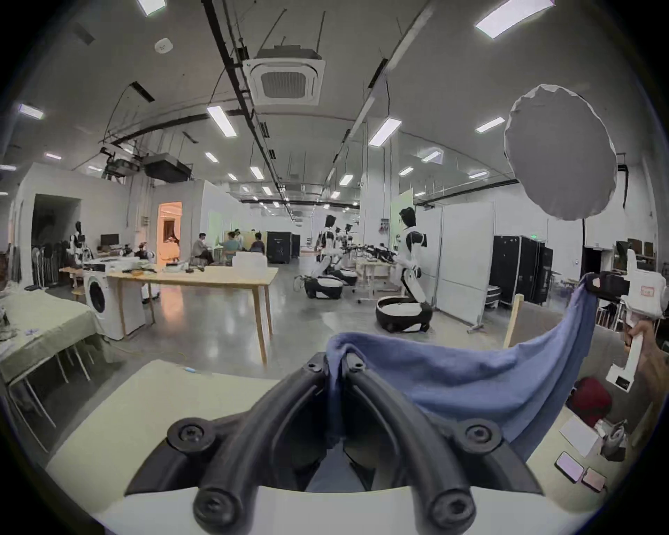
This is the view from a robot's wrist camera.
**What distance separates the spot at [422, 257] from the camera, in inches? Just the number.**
138.4

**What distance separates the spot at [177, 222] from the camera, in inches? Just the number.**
204.7

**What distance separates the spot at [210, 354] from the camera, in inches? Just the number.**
60.4

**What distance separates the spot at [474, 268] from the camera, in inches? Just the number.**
91.8

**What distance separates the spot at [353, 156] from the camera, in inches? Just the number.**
255.1

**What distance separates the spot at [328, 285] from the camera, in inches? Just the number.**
137.3

